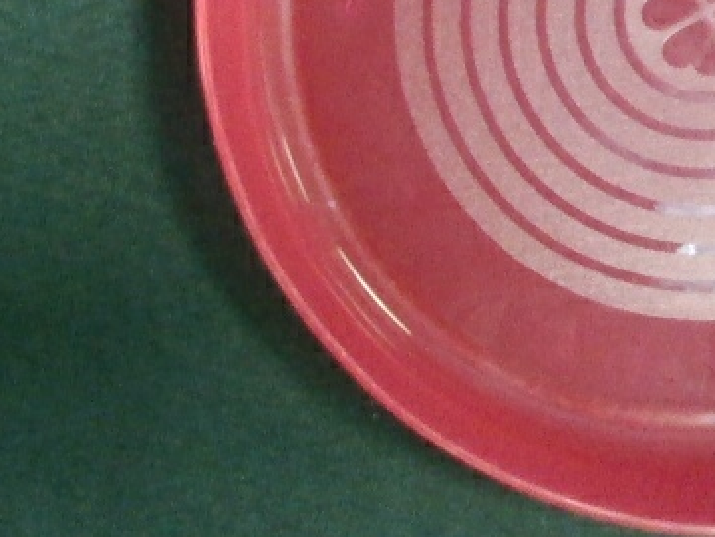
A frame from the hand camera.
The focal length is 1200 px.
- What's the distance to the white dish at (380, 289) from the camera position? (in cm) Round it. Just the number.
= White dish not visible.
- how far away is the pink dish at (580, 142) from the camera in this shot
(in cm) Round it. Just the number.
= 22
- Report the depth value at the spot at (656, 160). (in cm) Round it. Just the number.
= 23
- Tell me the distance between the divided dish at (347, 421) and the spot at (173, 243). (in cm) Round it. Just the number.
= Not in this picture.
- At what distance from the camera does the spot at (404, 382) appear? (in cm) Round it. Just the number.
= 21
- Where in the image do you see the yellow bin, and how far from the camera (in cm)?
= Not in view.
